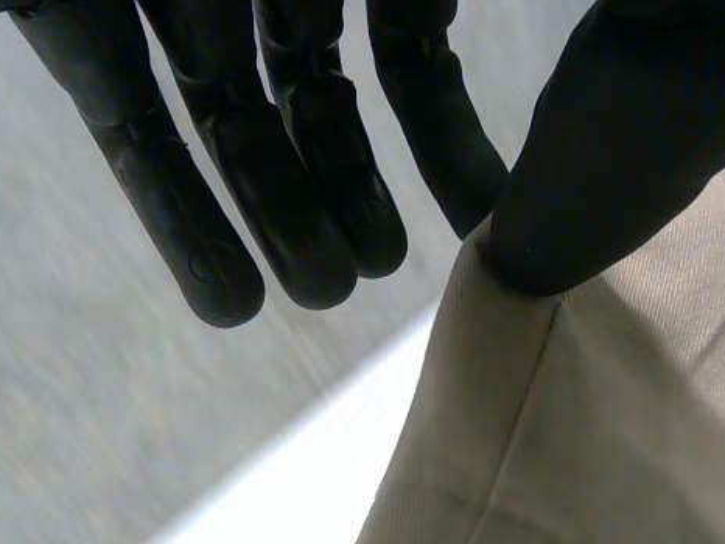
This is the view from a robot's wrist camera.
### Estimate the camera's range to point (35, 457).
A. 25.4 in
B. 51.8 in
A. 25.4 in

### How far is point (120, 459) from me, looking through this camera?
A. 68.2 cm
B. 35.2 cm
A. 68.2 cm

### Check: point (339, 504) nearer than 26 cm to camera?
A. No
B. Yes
A. No

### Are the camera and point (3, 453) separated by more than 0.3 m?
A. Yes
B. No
A. Yes

